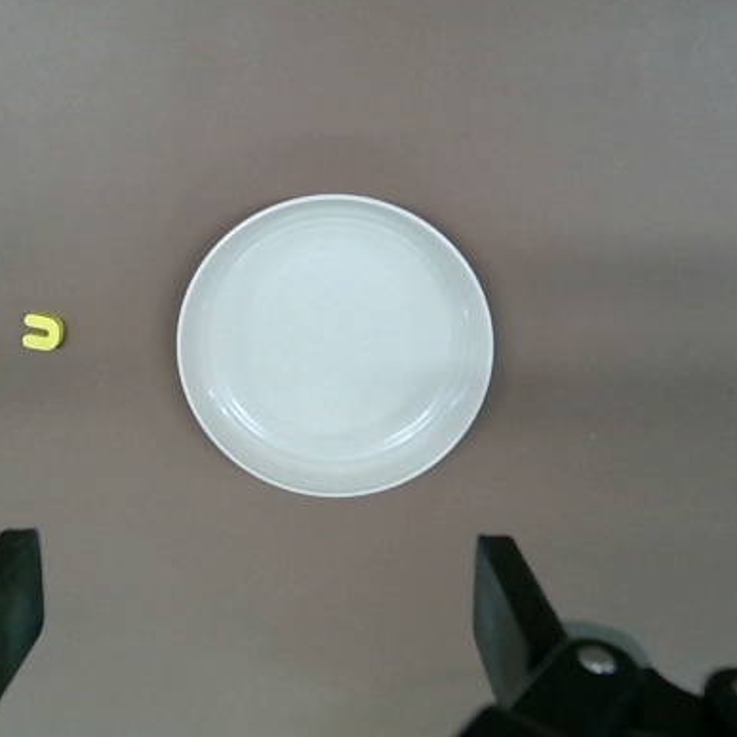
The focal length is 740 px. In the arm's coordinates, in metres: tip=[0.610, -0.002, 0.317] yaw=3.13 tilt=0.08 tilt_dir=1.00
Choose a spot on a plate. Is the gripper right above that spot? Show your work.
Plate: at (336, 336)
Going straight down, the gripper lands at: (313, 284)
Error right in the picture ≈ 0.014 m
Error up in the picture ≈ -0.035 m
Picture right, in the arm's axes = (cos(yaw), sin(yaw)) = (cos(3.13), sin(3.13)) = (-1.000, 0.012)
Picture up, in the arm's axes = (-sin(yaw), cos(yaw)) = (-0.012, -1.000)
Move = error right × picture right + error up × picture up = 0.014 × (-1.000, 0.012) + (-0.035) × (-0.012, -1.000) = (-0.014, 0.035) m
Target = tip + move = (0.610, -0.002) + (-0.014, 0.035) = (0.596, 0.033) m
Distance to move = √((-0.014)² + 0.035²) = 0.038 m
Lined up (within 0.02 m)? 0.038 ≥ 0.02, so no
